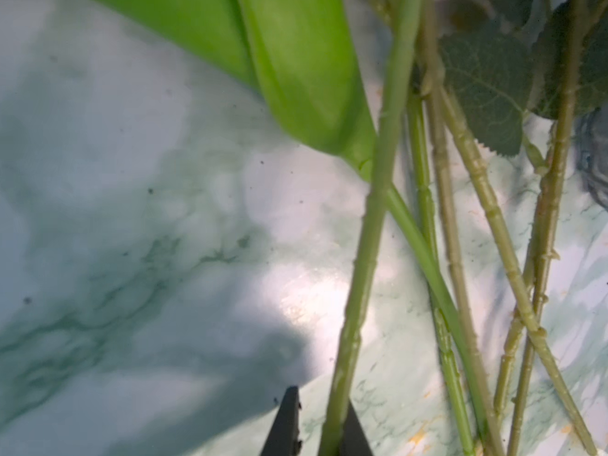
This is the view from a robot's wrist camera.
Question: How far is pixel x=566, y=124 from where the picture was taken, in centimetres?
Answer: Estimated at 11.1 cm.

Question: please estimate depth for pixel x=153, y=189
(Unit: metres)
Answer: It's roughly 0.074 m from the lens.

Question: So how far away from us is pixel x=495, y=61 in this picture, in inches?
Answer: The camera is 3.5 in from pixel x=495, y=61.

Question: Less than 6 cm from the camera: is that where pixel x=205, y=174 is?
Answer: No

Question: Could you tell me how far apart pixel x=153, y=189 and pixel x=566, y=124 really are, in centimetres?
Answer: About 13.9 cm.

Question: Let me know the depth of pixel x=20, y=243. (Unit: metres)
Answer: Its depth is about 0.066 m.

